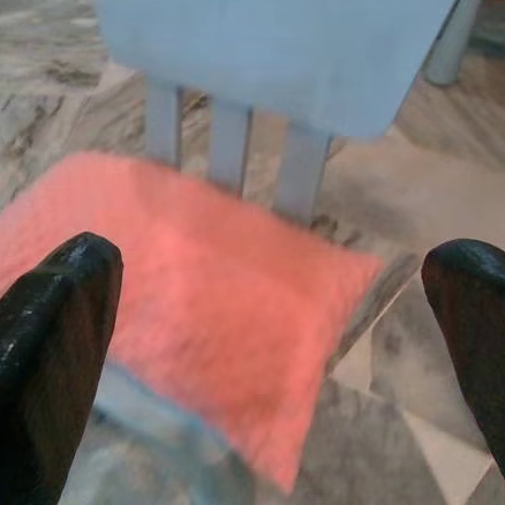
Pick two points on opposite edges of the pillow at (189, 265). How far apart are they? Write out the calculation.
Actual size ~ 20.3 cm
Opposite edges: (128, 367), (231, 197)
Size in pixels = sqrt((231 - 128)**2 + (367 - 197)**2) = 199 px
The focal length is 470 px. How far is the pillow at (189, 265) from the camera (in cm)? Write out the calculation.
Depth = focal length * actual size / size in pixels = 470 * 20.3 / 199 = 47.9 cm
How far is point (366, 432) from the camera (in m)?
0.725
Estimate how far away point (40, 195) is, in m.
0.529
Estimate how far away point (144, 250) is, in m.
0.457
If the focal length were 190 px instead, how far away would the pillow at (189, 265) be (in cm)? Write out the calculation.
Depth = focal length * actual size / size in pixels = 190 * 20.3 / 199 = 19.4 cm
